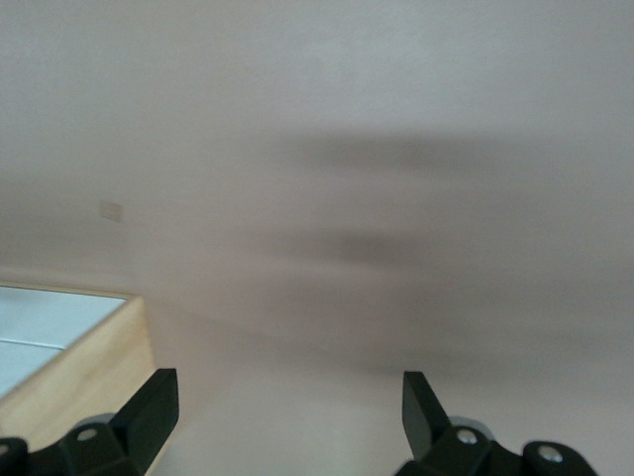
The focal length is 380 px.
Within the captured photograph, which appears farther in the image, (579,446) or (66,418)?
(579,446)

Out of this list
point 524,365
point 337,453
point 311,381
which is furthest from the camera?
point 337,453

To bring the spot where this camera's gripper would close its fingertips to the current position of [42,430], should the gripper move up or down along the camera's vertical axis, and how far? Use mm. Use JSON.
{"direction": "down", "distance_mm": 117}

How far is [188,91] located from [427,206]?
0.26 metres

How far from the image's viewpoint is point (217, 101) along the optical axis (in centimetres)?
37.3

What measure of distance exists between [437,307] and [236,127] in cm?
28.1

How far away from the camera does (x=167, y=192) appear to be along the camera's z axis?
420 mm

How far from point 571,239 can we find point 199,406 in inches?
19.68

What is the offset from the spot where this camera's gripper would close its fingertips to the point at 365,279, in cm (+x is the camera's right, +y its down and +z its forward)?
(6.0, -1.7, 25.1)

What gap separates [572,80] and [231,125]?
304 millimetres

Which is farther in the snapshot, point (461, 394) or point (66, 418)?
point (461, 394)

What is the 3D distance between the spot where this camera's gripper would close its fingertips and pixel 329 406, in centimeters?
36.2

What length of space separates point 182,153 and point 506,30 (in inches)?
12.56

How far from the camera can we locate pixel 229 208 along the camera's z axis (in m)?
0.41

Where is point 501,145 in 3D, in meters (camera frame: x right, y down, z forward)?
(0.163, -0.084, 0.341)

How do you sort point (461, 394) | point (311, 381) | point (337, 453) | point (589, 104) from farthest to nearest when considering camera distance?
point (337, 453), point (311, 381), point (461, 394), point (589, 104)

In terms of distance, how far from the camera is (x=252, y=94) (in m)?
0.36

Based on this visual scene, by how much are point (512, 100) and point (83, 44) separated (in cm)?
41.0

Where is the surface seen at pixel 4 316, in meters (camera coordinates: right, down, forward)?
(-0.356, 0.087, 0.429)

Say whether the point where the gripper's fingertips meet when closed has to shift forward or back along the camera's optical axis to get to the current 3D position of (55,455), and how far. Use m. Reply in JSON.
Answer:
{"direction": "back", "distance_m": 0.063}

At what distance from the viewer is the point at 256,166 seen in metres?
0.39

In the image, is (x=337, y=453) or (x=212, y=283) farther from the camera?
(x=337, y=453)

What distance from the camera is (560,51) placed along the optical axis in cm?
30.7

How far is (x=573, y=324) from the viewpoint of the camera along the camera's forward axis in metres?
0.39

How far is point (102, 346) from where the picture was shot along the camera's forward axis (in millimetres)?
416

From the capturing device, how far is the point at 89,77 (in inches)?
15.29

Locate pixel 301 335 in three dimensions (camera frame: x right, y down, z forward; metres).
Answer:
(-0.021, 0.114, 0.457)
